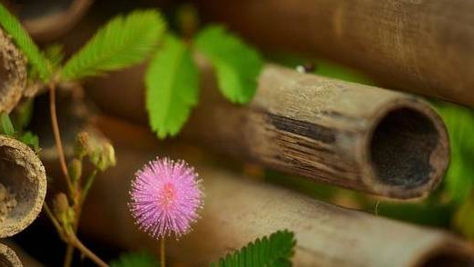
Input: wondering how long the green leaf at x=171, y=87 is
Output: around 28 millimeters
Input: Measure the width of the dried bamboo tube at x=311, y=128 from the image.
Output: around 24 millimeters
Input: What width must the gripper clear to close on the green leaf at x=171, y=87?
Output: around 15 millimeters
